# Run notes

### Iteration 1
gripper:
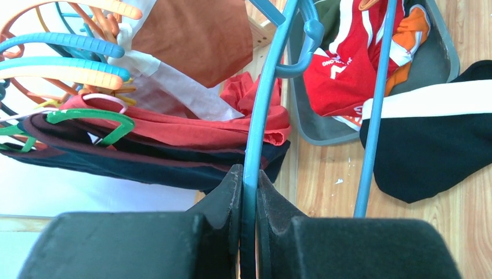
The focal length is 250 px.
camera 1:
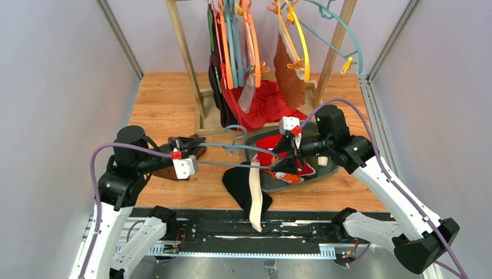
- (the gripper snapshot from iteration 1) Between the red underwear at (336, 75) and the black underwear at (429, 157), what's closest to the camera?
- The black underwear.

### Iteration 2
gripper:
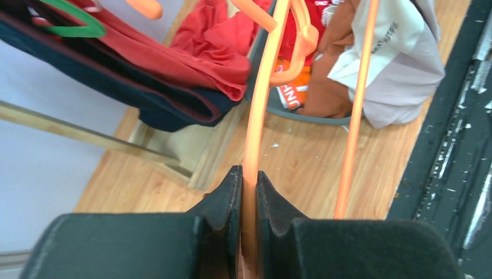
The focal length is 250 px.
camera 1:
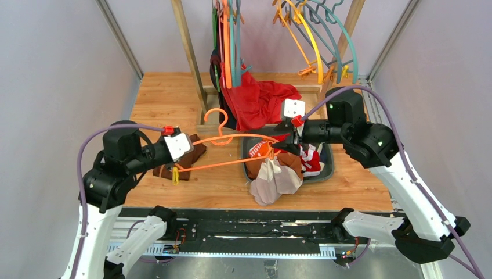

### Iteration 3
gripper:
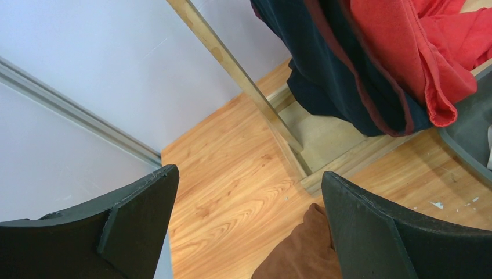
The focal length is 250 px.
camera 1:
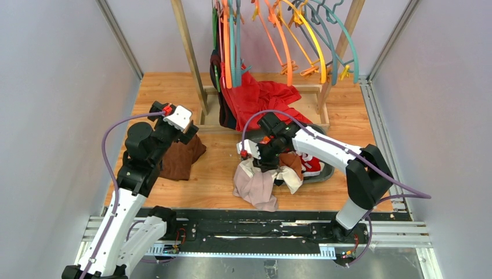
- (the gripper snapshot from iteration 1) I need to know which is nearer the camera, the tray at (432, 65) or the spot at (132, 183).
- The tray at (432, 65).
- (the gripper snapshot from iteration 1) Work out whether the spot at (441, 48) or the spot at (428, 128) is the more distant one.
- The spot at (441, 48).
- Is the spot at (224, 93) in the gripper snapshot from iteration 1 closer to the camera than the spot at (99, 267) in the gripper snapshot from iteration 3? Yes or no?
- No.
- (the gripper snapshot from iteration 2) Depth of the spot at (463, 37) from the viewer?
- 42.9 centimeters.
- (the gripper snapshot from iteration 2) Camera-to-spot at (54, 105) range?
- 59.0 centimeters.
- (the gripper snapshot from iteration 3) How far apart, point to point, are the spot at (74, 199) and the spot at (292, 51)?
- 47.2 centimeters.
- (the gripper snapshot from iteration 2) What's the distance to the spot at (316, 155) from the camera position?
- 47.1 centimeters.
